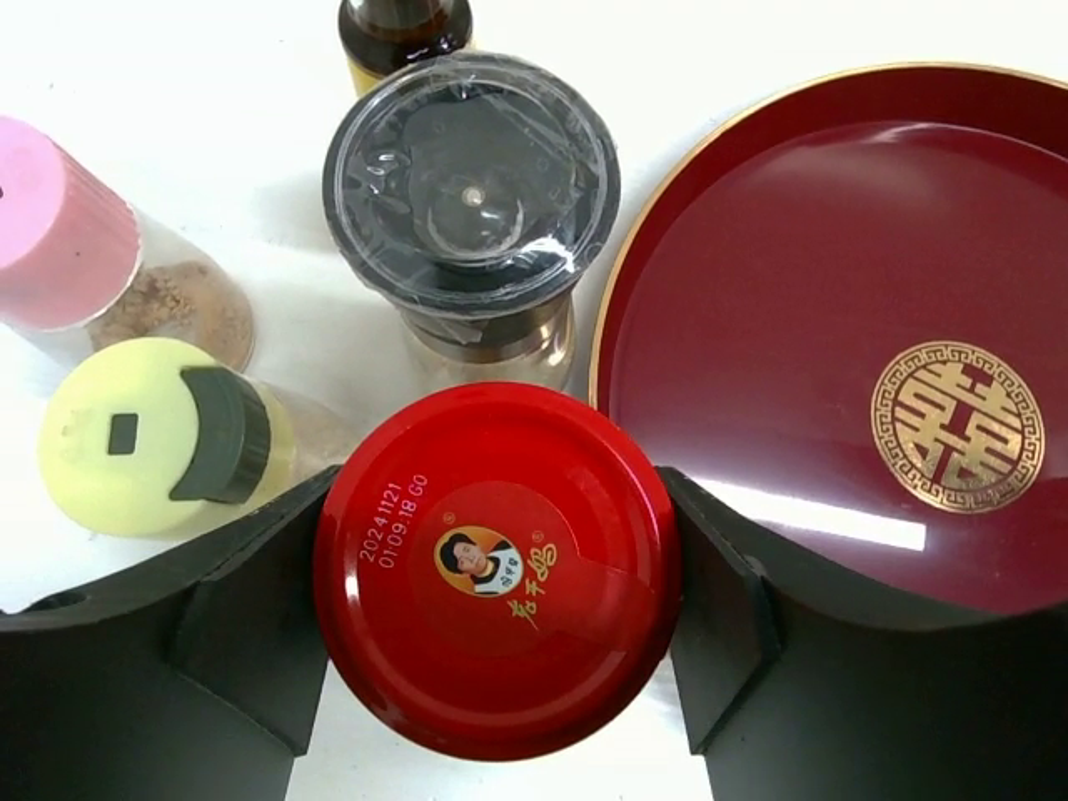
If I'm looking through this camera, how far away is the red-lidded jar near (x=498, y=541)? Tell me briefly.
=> Close to 0.105 meters.
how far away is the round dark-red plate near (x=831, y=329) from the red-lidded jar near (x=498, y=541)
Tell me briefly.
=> Around 0.214 meters, point to point.
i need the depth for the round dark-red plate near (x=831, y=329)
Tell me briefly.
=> About 0.266 meters from the camera.
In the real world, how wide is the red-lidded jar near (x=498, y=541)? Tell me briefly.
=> Maybe 0.048 meters.
